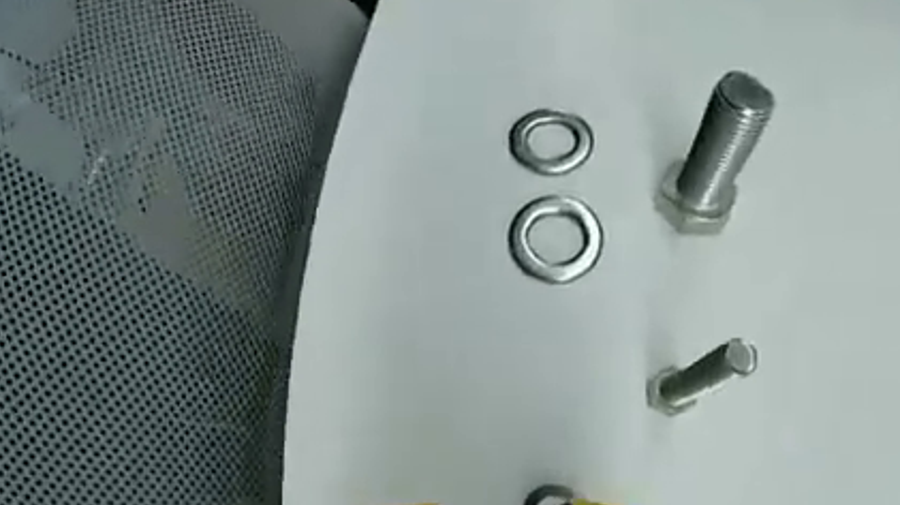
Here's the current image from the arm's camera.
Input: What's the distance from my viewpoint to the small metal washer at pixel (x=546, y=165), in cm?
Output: about 17.8 cm
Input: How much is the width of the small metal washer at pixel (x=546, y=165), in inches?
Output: about 1.4 in
